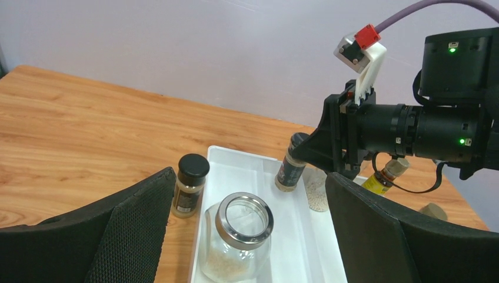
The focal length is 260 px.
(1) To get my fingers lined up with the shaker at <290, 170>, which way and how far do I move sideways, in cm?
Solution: Right: 5.6 cm
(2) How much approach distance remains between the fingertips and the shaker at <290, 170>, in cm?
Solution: 14.7 cm
